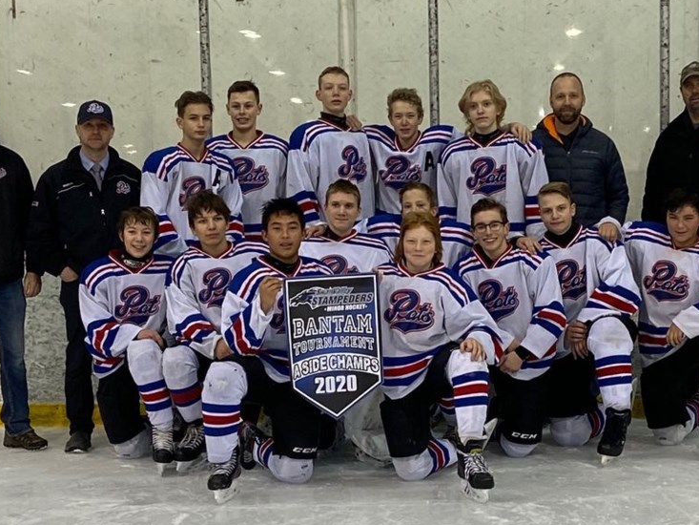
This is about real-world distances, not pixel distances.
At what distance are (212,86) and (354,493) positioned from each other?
2538 millimetres

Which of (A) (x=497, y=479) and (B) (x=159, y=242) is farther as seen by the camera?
(B) (x=159, y=242)

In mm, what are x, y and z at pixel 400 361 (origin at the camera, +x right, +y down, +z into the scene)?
(185, 355, 3247)

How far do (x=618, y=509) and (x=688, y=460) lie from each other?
2.49ft

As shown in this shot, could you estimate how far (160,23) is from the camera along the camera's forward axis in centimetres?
476

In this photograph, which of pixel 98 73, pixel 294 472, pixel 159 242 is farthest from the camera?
pixel 98 73

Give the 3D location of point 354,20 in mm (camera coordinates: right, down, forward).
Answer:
(25, -1271, 4757)

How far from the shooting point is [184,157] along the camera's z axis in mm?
3869

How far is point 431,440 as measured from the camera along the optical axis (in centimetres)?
330

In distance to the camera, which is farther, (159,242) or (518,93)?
(518,93)

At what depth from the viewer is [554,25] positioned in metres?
4.72

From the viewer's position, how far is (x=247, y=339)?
122 inches

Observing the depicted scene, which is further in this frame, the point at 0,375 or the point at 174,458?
the point at 0,375

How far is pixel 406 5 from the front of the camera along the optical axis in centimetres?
476

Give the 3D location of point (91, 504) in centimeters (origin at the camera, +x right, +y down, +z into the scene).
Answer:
(-86, 80, 298)

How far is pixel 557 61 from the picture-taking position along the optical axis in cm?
473

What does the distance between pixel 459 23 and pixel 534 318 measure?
6.31 ft

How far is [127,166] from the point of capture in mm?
3968

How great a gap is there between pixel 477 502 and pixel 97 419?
7.05 feet

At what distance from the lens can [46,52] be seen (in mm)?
4731

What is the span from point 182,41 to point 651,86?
2.45 meters

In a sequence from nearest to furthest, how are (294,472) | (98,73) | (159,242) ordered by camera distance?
(294,472)
(159,242)
(98,73)

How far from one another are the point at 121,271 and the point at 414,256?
1.21m
